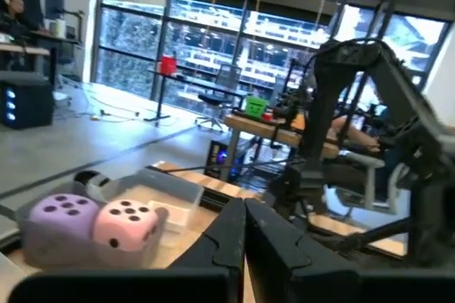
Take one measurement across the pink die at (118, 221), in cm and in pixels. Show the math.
Physical span ≈ 8.5 cm
Edges: (99, 212), (149, 237)
Apparent span = sqrt((149 - 99)^2 + (237 - 212)^2) = 56 px
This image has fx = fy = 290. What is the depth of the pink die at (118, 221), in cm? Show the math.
Distance from the camera = focal length * physical span / apparent span = 290 * 8.5 / 56 = 44.0 cm
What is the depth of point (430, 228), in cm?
36.8
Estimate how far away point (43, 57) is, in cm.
359.1
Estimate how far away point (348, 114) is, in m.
1.81
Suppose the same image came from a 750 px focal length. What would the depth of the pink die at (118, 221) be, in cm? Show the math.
Distance from the camera = focal length * physical span / apparent span = 750 * 8.5 / 56 = 113.8 cm
